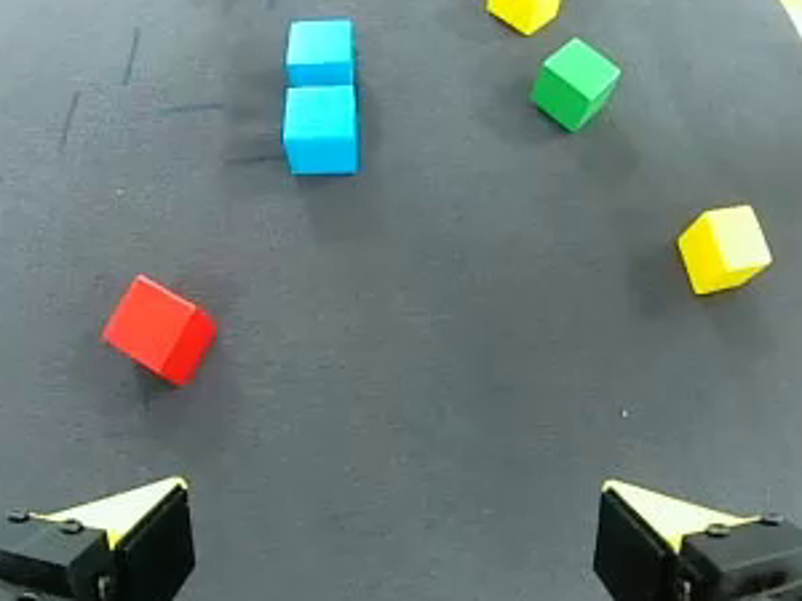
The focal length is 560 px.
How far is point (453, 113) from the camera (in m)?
0.272
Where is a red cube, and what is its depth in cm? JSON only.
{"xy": [167, 332], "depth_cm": 20.2}
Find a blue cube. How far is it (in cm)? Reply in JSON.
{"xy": [322, 126], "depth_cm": 23.3}
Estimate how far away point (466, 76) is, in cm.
28.1
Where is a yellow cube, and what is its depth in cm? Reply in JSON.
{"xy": [725, 252], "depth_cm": 21.5}
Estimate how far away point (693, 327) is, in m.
0.235
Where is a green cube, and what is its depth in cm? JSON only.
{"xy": [576, 78], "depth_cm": 24.6}
